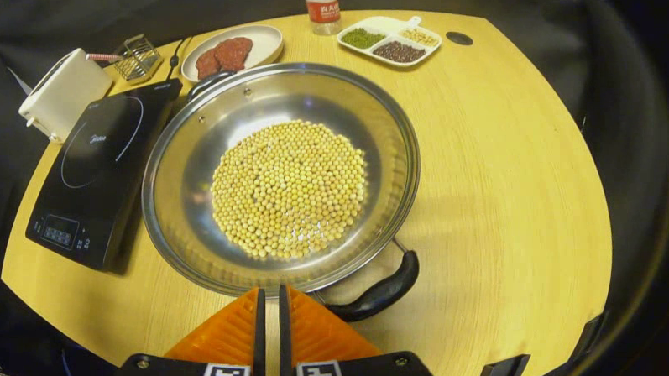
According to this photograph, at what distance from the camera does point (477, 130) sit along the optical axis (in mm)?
325

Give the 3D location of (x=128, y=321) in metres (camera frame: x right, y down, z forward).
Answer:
(-0.234, 0.193, 0.216)

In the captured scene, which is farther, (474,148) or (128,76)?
(128,76)

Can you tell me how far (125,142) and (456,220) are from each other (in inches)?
16.95

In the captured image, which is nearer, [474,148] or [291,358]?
[291,358]

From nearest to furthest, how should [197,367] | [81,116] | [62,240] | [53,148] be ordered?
[197,367] → [62,240] → [81,116] → [53,148]

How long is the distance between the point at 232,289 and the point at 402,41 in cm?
48.6

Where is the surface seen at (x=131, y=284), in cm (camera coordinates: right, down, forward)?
(-23.9, 14.2, 24.1)

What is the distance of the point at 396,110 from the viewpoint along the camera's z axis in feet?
0.804

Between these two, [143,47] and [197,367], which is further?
[143,47]

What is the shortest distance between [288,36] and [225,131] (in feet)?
1.080

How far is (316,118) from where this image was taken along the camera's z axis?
0.306 meters

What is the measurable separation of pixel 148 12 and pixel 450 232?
78.4 centimetres

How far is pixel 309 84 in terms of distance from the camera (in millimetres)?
291

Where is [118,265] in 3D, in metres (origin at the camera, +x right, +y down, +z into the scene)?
(-0.270, 0.121, 0.252)

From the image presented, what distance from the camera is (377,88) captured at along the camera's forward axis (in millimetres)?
258

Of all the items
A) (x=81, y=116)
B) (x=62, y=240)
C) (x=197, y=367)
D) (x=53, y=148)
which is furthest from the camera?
(x=53, y=148)

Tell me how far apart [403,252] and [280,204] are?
0.135 meters

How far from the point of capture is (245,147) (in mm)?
302

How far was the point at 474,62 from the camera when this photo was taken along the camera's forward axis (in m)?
0.385

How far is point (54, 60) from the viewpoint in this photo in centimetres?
36.2

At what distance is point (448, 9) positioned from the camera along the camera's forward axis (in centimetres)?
46.3

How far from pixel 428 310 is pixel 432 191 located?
0.142m
